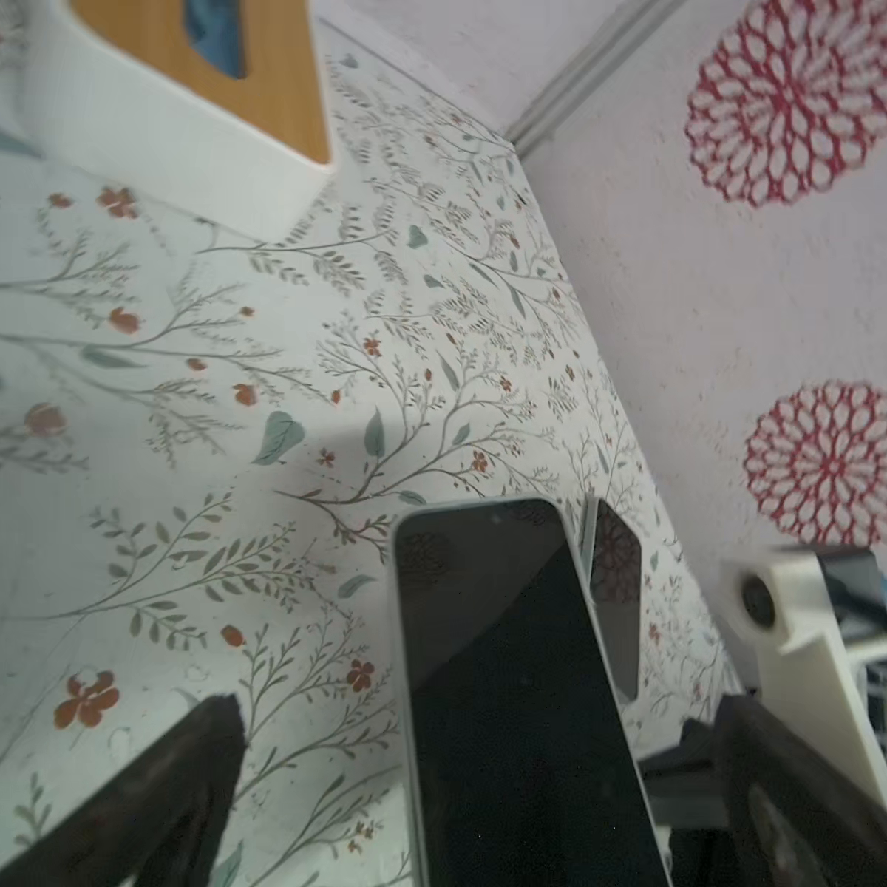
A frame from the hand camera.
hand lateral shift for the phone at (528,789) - 1.6 centimetres to the right
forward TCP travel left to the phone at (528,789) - 2.7 centimetres
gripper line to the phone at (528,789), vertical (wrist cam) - 6.6 centimetres down
